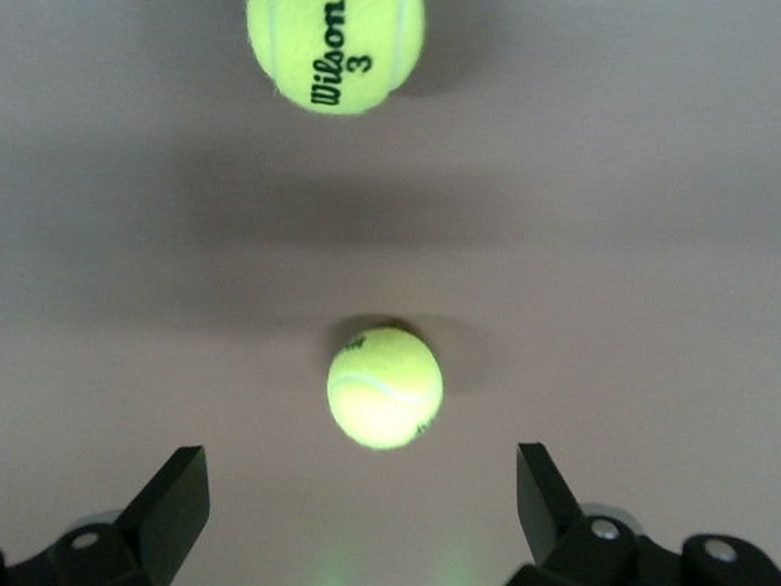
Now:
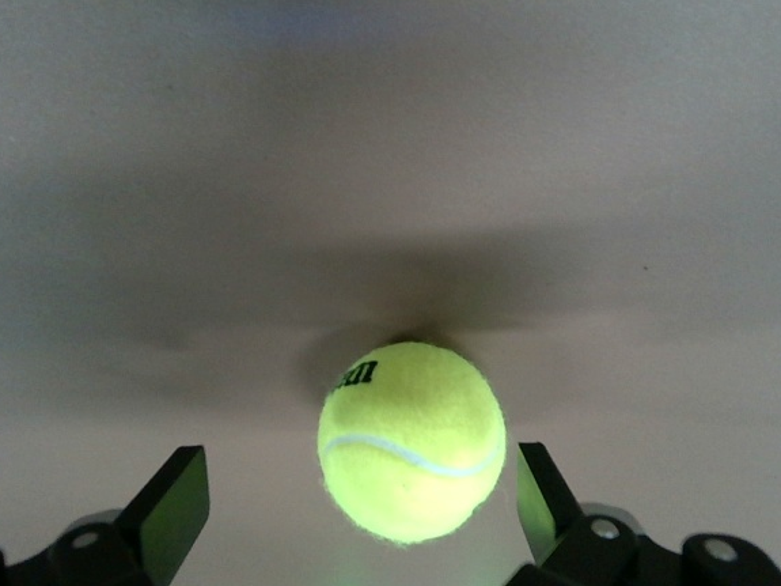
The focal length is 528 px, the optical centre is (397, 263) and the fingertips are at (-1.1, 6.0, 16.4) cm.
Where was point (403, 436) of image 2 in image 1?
[377, 376]
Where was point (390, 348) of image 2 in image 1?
[374, 329]
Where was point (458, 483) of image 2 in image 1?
[408, 408]
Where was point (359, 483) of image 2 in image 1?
[351, 403]
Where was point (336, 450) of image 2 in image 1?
[338, 384]
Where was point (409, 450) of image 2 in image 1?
[380, 384]
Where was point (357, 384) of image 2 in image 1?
[353, 347]
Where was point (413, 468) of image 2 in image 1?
[382, 394]
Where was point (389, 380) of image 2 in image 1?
[372, 346]
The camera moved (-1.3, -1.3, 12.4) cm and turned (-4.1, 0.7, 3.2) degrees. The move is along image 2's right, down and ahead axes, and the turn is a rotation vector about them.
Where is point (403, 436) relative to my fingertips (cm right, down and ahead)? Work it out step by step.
Match in image 1: (377, 376)
Lens distortion: small
Corrected for the turn = (377, 376) rotated by (4.1, -0.7, -3.2) degrees = (376, 338)
Disparity in y = 338 - 436 = -98 px
Pixels from centre = 338 - 263 = 75 px
Depth = (focal length * move down - pixels from centre * move ahead) / disparity = (528 * (-1.3) - 75 * 12.4) / (-98) = (-686.4 - 930) / (-98) = -1616.4 / (-98) = 16.5 cm
Right of the camera = (x - centre x) * depth / focal length = (403 - 397) * 16.5 / 528 = 0.2 cm
Down from the camera = (y - centre y) * depth / focal length = (436 - 263) * 16.5 / 528 = 5.4 cm
Offset = (right, down, depth) - fingertips = (0.2, 5.4, 16.5) - (-1.1, 6.0, 16.4) = (1.3, -0.6, 0.1) cm
Between the fingers? yes
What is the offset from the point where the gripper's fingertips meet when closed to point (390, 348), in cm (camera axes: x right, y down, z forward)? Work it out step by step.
Match in image 1: (374, 329)
Lens distortion: small
Corrected for the turn = (374, 329) rotated by (4.1, -0.7, -3.2) degrees = (370, 292)
Disparity in y = 292 - 348 = -56 px
Pixels from centre = 292 - 263 = 29 px
Depth = (focal length * move down - pixels from centre * move ahead) / disparity = (528 * (-1.3) - 29 * 12.4) / (-56) = (-686.4 - 359.6) / (-56) = -1046 / (-56) = 18.7 cm
Right of the camera = (x - centre x) * depth / focal length = (390 - 397) * 18.7 / 528 = -0.2 cm
Down from the camera = (y - centre y) * depth / focal length = (348 - 263) * 18.7 / 528 = 3.0 cm
Offset = (right, down, depth) - fingertips = (-0.2, 3.0, 18.7) - (-1.1, 6.0, 16.4) = (0.9, -3.0, 2.3) cm
Between the fingers? no
